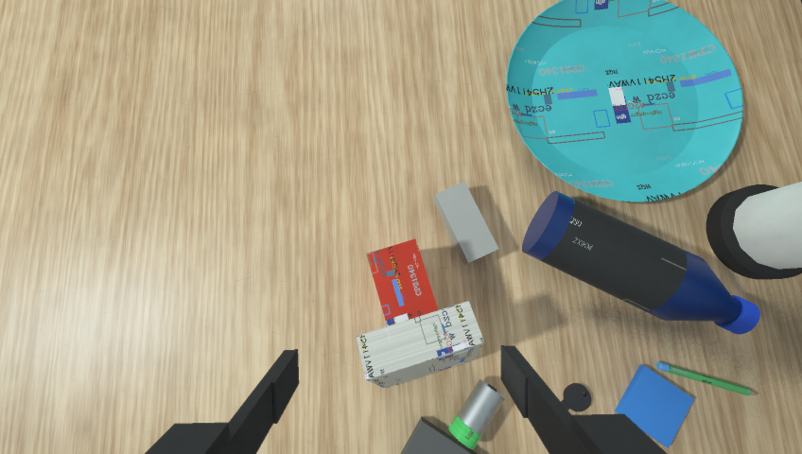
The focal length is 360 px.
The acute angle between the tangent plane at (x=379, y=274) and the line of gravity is 90°.
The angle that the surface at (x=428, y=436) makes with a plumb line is 90°.
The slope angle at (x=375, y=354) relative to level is 17°.
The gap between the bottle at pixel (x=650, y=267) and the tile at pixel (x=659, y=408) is 46 mm.
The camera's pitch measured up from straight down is 11°.
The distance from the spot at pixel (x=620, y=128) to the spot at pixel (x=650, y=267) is 163 mm.
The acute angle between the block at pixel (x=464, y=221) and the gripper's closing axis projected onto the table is 67°.
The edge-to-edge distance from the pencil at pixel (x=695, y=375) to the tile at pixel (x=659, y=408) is 5 mm.
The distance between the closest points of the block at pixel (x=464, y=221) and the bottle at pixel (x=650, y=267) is 23 mm.
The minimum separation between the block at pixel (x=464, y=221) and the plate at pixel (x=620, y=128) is 74 mm.
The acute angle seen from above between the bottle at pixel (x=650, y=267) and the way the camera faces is 58°.
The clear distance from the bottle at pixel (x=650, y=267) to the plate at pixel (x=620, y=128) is 22 mm.
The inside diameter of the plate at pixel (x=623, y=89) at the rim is 234 mm.
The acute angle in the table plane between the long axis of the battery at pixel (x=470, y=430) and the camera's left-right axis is 55°.
